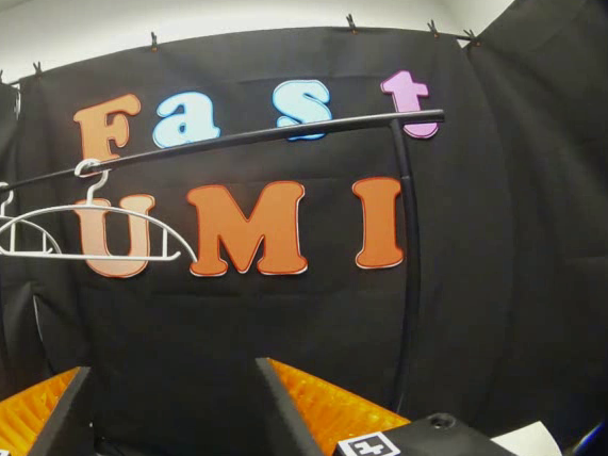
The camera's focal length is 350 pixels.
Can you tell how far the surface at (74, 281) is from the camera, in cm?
104.4 cm
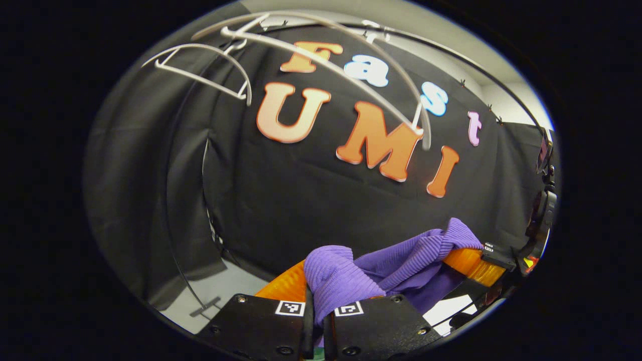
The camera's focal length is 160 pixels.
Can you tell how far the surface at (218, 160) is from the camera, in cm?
72.6 cm
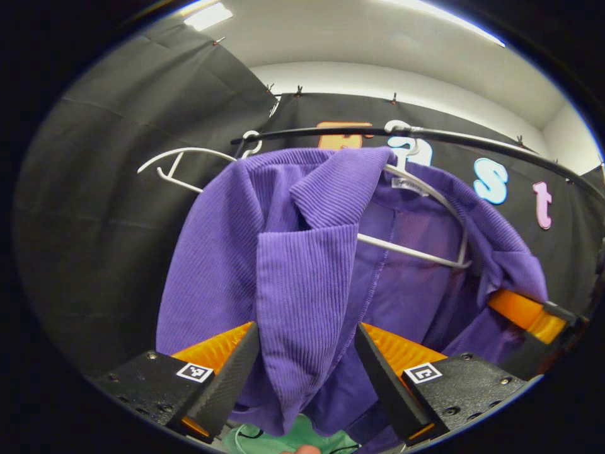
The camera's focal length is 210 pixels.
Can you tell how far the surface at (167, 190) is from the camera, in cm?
60.0 cm
